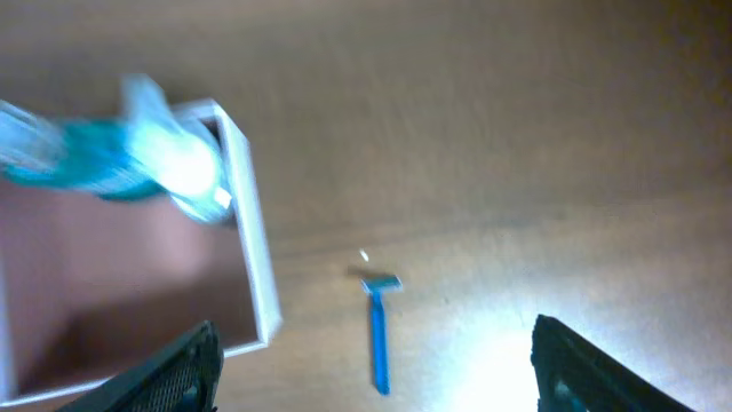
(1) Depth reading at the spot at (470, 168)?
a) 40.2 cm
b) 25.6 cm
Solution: a)
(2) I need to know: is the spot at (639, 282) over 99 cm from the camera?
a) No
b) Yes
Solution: a)
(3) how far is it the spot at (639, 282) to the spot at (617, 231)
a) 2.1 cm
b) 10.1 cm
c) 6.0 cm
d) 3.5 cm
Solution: c)
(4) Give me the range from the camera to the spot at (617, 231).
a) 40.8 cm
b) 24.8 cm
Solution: a)
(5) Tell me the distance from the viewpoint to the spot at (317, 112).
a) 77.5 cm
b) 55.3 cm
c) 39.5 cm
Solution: c)
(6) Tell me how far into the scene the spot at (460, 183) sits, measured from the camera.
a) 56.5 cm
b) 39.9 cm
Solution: b)
